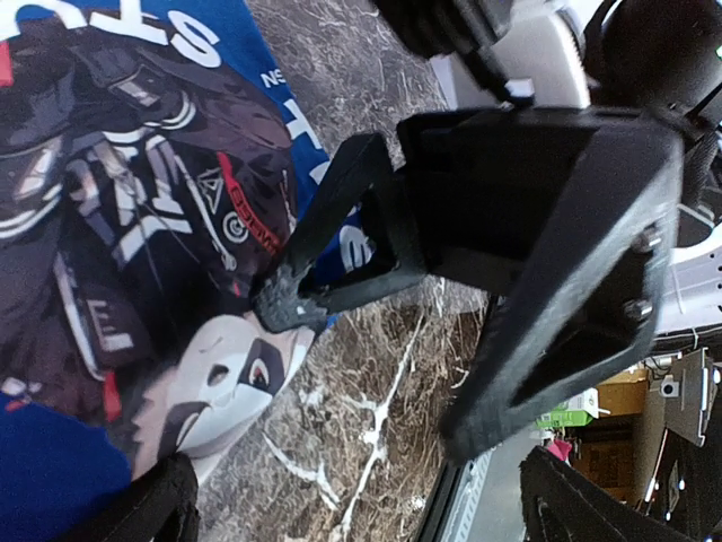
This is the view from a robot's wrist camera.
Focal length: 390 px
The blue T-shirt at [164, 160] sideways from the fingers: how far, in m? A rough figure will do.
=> From here, 0.06 metres left.
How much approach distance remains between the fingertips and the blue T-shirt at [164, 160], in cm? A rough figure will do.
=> 5 centimetres forward.
